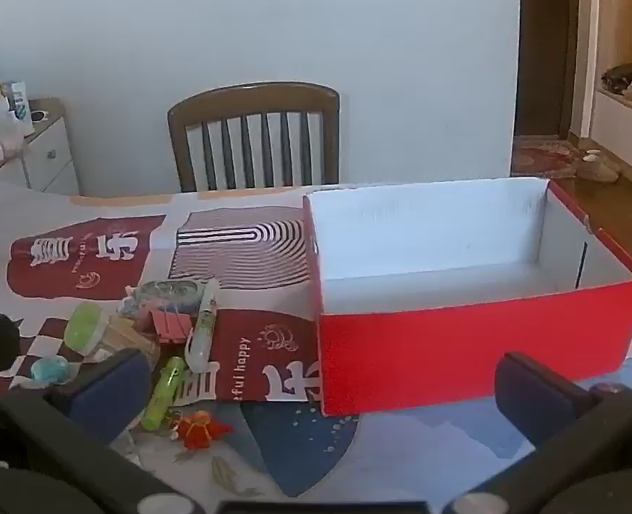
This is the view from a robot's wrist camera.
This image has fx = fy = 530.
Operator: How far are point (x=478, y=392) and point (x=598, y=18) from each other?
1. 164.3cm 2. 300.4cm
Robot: 2
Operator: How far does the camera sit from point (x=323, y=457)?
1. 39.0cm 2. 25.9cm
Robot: 1
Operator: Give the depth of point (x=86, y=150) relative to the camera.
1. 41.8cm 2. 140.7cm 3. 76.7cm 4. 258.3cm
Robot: 2
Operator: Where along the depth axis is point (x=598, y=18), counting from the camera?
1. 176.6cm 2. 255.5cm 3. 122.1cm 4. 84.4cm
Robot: 2
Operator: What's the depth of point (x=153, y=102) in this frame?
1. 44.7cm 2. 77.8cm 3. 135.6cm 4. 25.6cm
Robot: 3
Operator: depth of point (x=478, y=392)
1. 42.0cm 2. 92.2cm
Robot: 1
